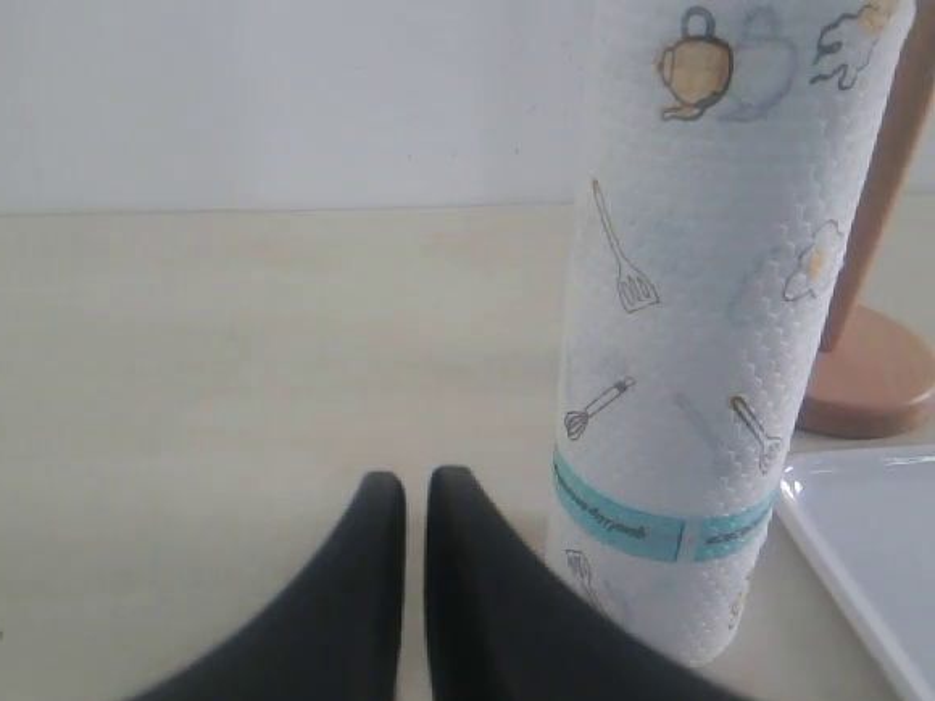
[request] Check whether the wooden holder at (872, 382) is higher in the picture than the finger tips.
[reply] Yes
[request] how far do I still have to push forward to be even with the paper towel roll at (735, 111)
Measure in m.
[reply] Roughly 0.099 m
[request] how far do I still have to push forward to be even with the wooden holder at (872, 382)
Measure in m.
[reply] Roughly 0.290 m
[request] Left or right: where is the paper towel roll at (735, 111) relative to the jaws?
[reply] Right
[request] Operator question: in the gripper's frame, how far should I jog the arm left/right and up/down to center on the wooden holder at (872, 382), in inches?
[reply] Right: 9.4 in, then down: 3.6 in
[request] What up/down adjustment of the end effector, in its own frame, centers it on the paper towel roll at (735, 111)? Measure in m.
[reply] Up: 0.058 m
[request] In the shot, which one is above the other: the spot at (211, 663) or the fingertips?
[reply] The fingertips
